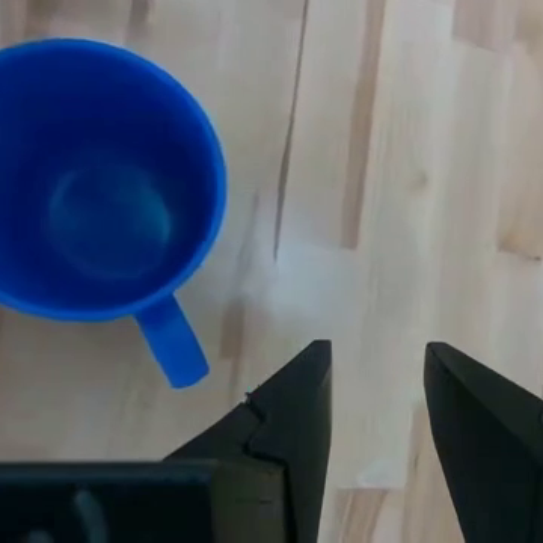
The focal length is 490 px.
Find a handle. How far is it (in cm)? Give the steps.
Position in the image: (162, 322)
Edges: (154, 354), (193, 335)
Apparent size = √((193 - 154)² + (354 - 335)²) = 43 px
Actual size ≈ 1.4 cm
Depth = focal length · actual size / apparent size = 490 · 1.4 / 43 = 16.0 cm
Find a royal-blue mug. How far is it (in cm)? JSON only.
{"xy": [68, 160], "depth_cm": 21.6}
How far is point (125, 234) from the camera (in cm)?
23.2
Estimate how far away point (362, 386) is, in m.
0.270
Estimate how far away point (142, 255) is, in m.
0.233
